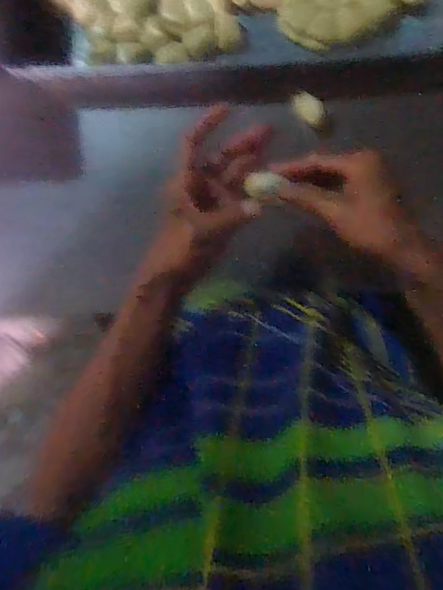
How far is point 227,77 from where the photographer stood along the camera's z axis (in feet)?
1.532

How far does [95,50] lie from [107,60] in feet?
0.064

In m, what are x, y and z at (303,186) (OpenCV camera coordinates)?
(0.074, -0.101, 0.340)

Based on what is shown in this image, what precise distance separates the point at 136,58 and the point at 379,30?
0.307 metres

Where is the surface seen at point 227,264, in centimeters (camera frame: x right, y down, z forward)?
(0.8, -4.2, 46.8)

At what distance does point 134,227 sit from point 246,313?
23.6 cm

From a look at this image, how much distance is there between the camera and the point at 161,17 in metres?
0.419

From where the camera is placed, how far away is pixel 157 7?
41.6 cm

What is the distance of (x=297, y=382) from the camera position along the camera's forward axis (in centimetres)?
32.2

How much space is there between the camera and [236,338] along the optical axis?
0.355m

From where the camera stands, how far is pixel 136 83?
0.456 m

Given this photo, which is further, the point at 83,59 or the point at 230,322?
the point at 83,59

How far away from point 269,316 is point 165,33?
36.3cm

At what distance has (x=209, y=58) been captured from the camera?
445 mm

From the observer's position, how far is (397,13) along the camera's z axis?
1.295 ft

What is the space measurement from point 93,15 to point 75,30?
29mm

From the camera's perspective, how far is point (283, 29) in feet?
1.389

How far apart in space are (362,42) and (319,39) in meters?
0.054

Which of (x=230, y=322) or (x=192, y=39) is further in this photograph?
(x=192, y=39)

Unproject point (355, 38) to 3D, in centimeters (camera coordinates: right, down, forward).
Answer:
(16.7, -31.8, 41.8)
